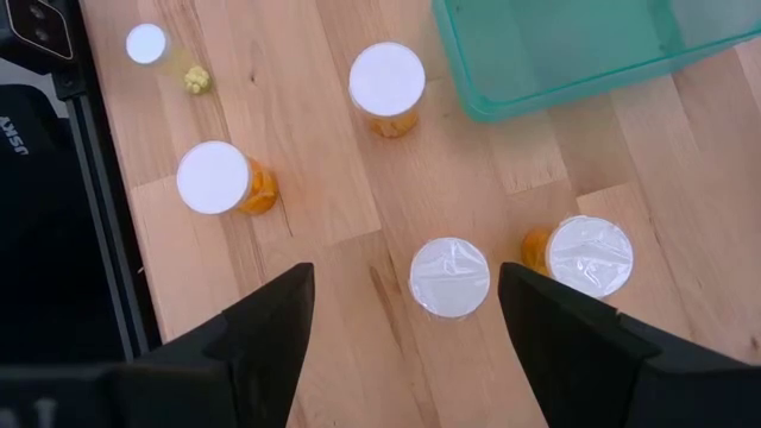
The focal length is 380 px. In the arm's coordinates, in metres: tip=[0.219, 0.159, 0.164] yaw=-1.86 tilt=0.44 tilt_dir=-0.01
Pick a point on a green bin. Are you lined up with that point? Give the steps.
Green bin: pixel (559, 48)
Spot straight below the gripper: (424, 260)
Gap right in the picture ≈ 0.099 m
Gap up in the picture ≈ 0.155 m
Picture right, in the arm's axes = (cos(yaw), sin(yaw)) = (cos(-1.86), sin(-1.86)) = (-0.285, -0.958)
Picture up, in the arm's axes = (-sin(yaw), cos(yaw)) = (0.958, -0.285)
Move = gap right × picture right + gap up × picture up = 0.099 × (-0.285, -0.958) + 0.155 × (0.958, -0.285) = (0.120, -0.139) m
New position = tip + move = (0.219, 0.159) + (0.120, -0.139) = (0.339, 0.020) m
Distance to move = √(0.120² + (-0.139)²) = 0.184 m
Lined up (within 0.02 m)? 0.184 ≥ 0.02, so no
